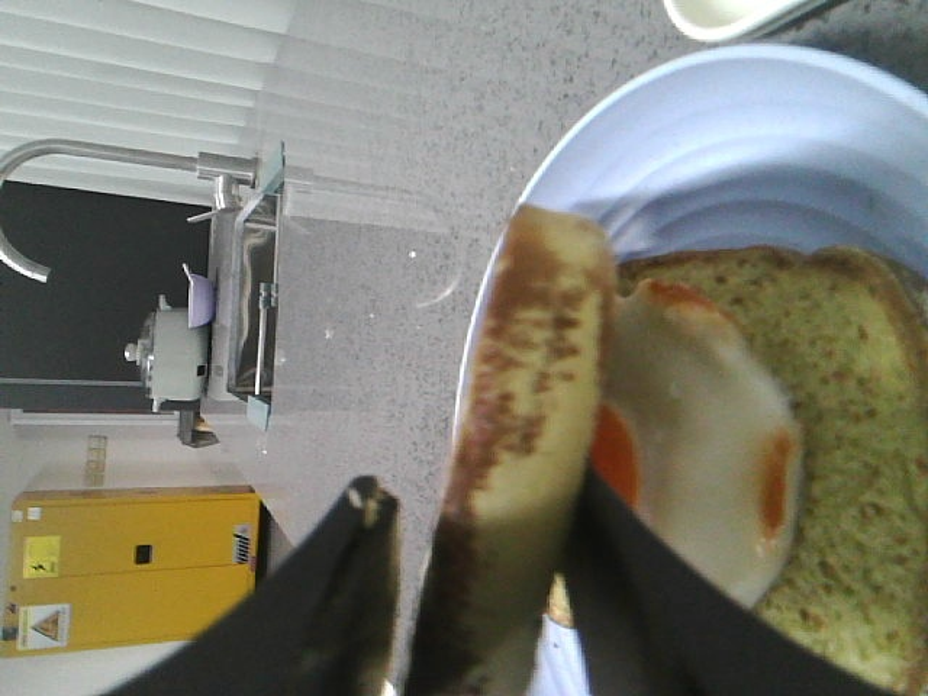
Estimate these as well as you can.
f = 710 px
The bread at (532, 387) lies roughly 3.0 centimeters from the fingertips.
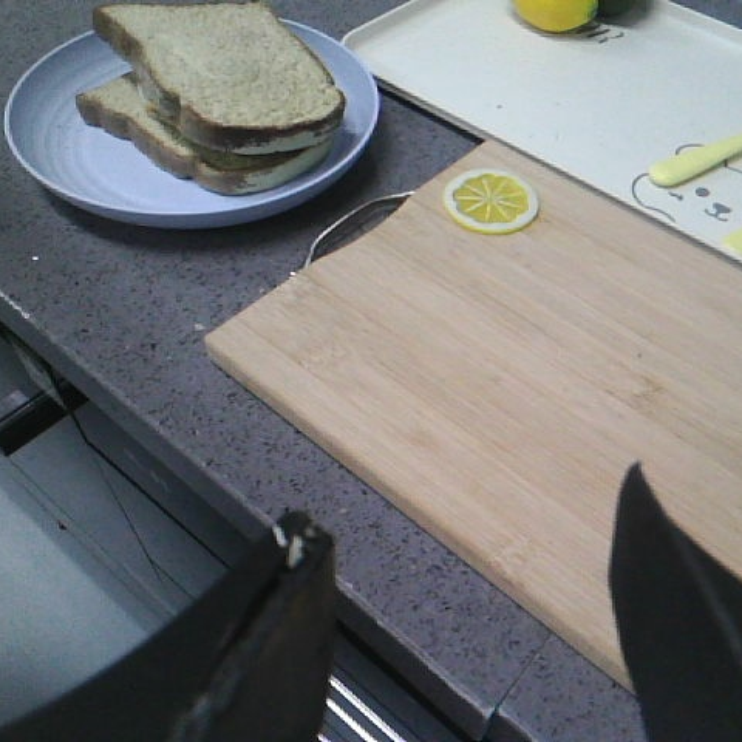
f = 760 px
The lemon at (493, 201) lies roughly 36.2 centimeters from the fingertips.
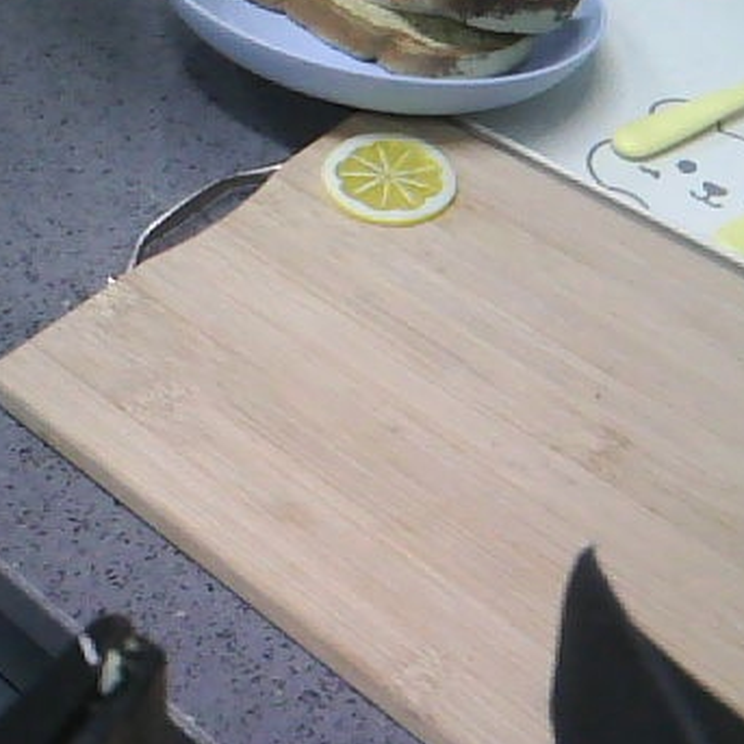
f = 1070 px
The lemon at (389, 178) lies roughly 36.3 centimeters from the fingertips.
